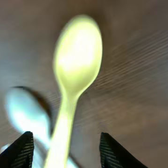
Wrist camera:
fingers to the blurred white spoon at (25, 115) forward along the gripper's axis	4.8 cm
